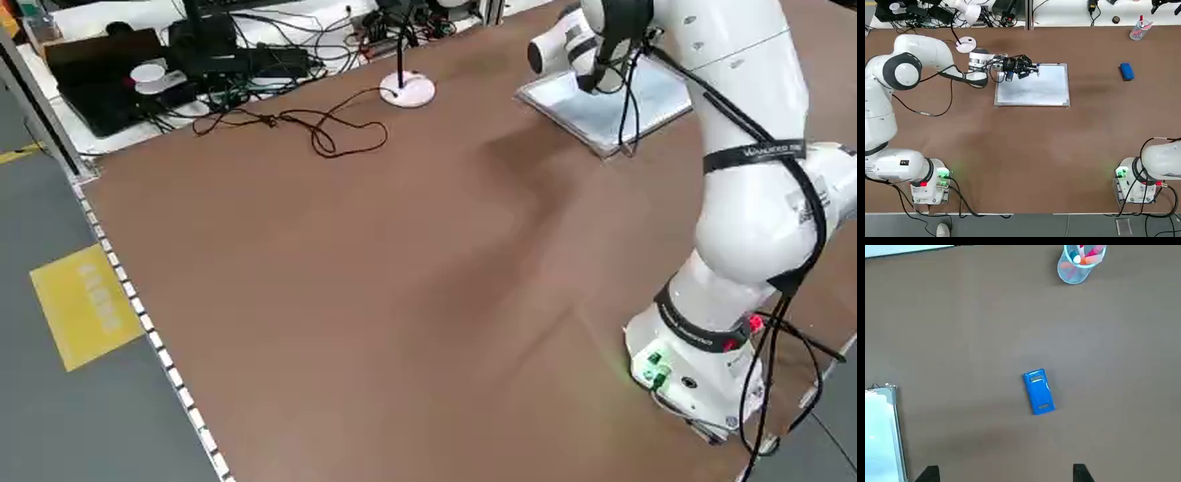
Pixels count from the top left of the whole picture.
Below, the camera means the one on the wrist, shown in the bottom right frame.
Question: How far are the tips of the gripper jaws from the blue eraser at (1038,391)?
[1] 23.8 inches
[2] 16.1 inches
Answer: [2]

